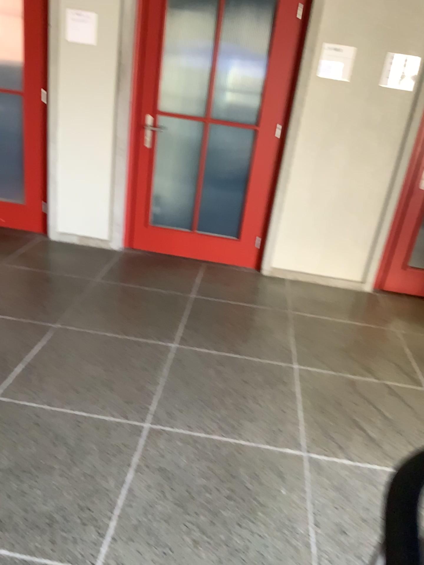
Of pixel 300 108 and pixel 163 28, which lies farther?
pixel 163 28

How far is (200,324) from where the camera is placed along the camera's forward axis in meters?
2.97

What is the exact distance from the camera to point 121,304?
306 centimetres

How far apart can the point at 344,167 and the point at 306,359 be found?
5.07 feet

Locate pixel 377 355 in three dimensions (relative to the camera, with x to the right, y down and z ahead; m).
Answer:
(1.01, 0.46, 2.90)

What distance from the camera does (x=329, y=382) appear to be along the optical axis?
2.57 meters

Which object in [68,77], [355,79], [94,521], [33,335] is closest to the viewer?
[94,521]

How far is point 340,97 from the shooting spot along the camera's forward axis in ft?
10.9

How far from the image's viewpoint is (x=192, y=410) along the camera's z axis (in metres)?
2.19

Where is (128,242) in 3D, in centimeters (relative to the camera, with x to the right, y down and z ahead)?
(-70, -31, 391)

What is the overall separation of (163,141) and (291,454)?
3252mm

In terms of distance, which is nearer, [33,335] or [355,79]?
[33,335]

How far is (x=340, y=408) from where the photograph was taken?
2.36m

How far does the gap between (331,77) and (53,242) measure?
2460mm

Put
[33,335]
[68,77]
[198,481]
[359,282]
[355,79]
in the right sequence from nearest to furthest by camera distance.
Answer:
[198,481] < [33,335] < [355,79] < [68,77] < [359,282]

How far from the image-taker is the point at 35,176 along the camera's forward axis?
3836 mm

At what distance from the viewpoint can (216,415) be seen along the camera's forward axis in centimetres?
219

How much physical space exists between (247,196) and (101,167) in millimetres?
1162

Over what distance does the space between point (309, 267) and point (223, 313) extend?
1030mm

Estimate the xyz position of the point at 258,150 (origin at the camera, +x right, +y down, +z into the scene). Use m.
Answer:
(0.34, -0.98, 3.54)

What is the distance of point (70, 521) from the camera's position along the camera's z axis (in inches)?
62.6

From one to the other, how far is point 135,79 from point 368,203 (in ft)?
6.40

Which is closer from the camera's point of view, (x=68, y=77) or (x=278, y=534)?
(x=278, y=534)
